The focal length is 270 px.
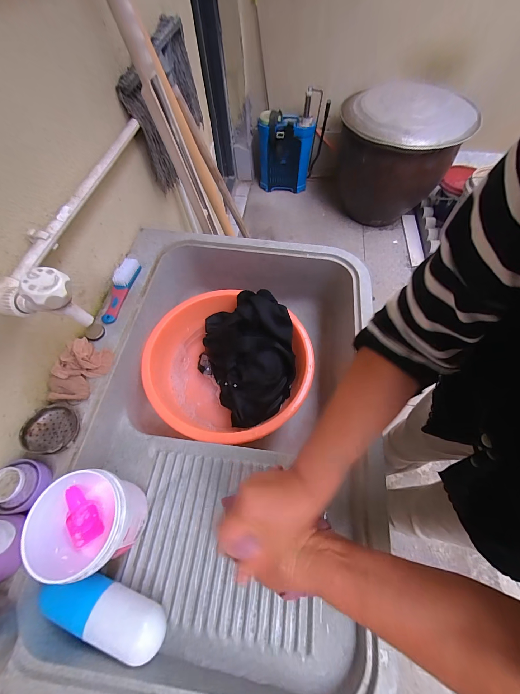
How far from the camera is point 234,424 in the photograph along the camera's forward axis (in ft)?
1.962

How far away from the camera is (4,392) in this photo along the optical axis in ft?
1.319

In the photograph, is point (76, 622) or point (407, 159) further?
point (407, 159)

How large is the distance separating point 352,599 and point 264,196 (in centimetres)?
222.6

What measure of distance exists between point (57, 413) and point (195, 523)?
11.43 inches

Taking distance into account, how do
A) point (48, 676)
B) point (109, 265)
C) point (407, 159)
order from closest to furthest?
point (48, 676) → point (109, 265) → point (407, 159)

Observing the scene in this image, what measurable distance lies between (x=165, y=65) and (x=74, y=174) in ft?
1.487

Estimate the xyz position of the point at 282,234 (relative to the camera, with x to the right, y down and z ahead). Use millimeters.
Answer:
(157, -776, 1862)

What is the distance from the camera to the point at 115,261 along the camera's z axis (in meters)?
0.609

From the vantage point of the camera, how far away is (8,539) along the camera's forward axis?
34.1 centimetres

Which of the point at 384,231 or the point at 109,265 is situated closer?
the point at 109,265

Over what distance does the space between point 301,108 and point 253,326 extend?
2.506 metres

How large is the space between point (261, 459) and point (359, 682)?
282 millimetres

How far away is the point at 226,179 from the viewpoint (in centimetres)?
204.2

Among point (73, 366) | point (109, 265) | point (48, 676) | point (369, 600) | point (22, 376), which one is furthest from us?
point (109, 265)

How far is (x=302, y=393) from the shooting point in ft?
1.852

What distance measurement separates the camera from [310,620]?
0.365 m

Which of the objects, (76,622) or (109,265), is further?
(109,265)

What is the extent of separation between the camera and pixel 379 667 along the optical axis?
0.322 m

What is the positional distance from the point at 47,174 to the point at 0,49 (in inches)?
5.58

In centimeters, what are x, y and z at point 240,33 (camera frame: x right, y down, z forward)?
(-9.9, -161.1, 139.0)

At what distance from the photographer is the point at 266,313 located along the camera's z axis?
1.993ft

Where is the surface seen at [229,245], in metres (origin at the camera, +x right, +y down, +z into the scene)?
(-0.075, -0.247, 0.662)
